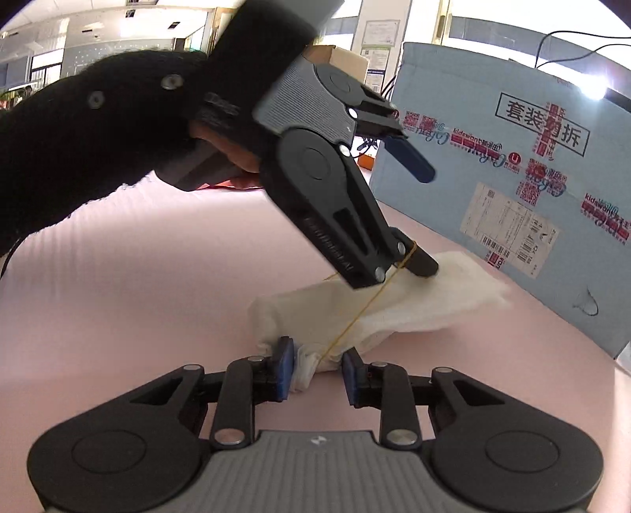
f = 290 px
Along the camera's viewing axis, point 535,286 is 300mm out.
The z-distance from the camera to point 500,249 is 331mm.
Along the camera's viewing axis, point 464,169 is 342mm out.
From the camera's viewpoint, the farther of point 152,401 and point 385,242 is point 385,242.
Measured point to point, point 464,169 and point 385,242 are 272mm apart.
The depth at point 222,99 is 110mm.
A straight line from point 222,99 to point 152,401 would be 123mm long.
The straight-line distance between point 535,286 and point 467,454 is 356mm.
